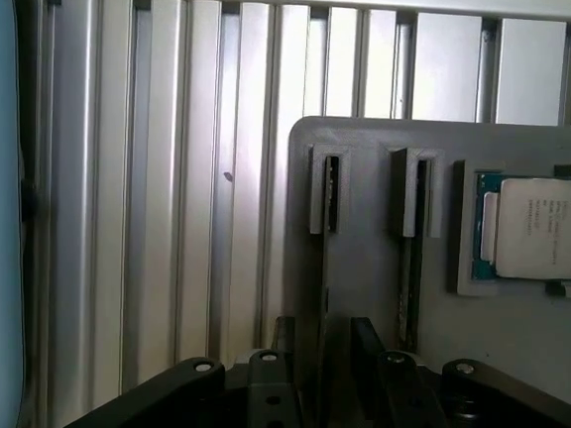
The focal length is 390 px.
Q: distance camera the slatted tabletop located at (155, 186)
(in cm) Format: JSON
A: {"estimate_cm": 18}
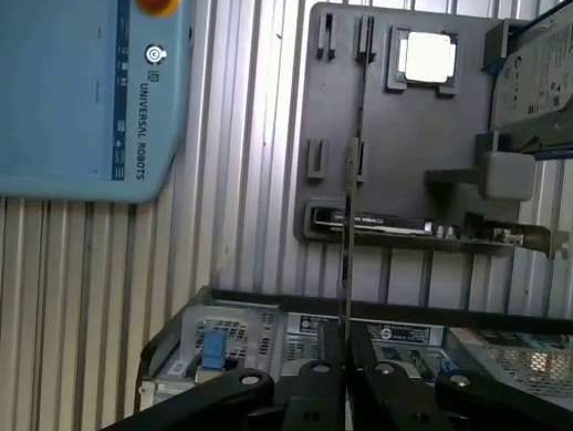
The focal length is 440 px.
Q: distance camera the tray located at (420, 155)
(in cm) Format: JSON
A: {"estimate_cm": 39}
